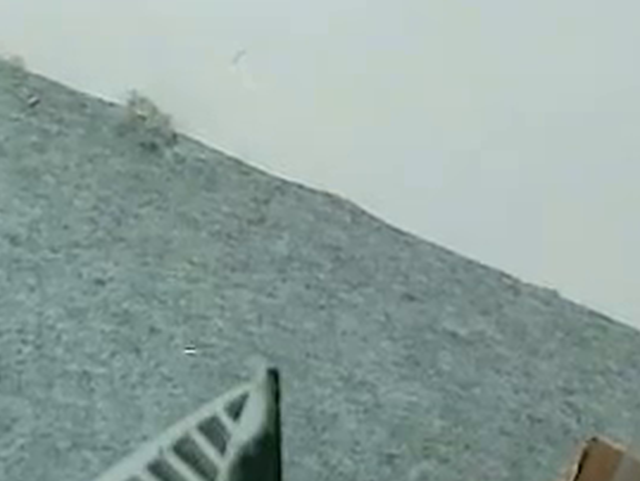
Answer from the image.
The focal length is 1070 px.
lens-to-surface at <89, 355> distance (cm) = 37.8
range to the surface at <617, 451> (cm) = 32.2
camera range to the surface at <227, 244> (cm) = 45.9
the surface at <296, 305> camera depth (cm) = 43.6
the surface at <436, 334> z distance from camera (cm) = 44.8
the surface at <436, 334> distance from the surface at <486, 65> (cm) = 12.1
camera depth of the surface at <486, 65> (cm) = 46.7
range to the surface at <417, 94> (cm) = 48.3
